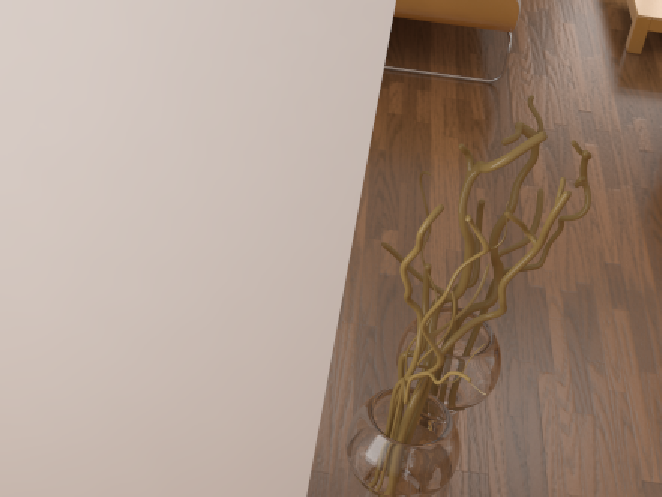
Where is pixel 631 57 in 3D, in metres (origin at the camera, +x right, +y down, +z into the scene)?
(1.05, -0.67, 4.64)

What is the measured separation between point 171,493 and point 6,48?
3.03ft

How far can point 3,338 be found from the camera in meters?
2.22

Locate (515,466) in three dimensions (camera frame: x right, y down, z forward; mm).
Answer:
(416, 489, 3029)

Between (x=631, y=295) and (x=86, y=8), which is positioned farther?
(x=631, y=295)

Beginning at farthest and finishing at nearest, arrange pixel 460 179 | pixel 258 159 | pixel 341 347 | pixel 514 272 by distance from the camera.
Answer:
pixel 460 179 → pixel 341 347 → pixel 514 272 → pixel 258 159

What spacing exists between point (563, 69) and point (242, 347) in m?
2.60

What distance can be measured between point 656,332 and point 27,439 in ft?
5.80

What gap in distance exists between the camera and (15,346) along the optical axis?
2.23m

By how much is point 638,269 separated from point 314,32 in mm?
2064

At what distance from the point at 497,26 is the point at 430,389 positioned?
7.13 feet

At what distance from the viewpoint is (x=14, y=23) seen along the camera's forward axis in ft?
6.08

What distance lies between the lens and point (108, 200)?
203cm

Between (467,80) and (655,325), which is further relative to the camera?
(467,80)

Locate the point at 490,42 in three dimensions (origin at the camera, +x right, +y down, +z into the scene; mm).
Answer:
(553, -714, 4588)

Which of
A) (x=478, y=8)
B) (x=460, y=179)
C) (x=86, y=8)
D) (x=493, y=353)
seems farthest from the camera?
(x=478, y=8)

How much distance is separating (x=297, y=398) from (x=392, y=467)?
20cm

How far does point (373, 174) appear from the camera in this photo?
386 cm

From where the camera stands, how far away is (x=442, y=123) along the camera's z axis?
413 centimetres

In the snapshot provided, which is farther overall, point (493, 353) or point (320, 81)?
point (493, 353)

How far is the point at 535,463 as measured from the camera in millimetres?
3044

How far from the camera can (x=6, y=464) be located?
2.41 meters

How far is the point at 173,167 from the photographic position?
1.99 m
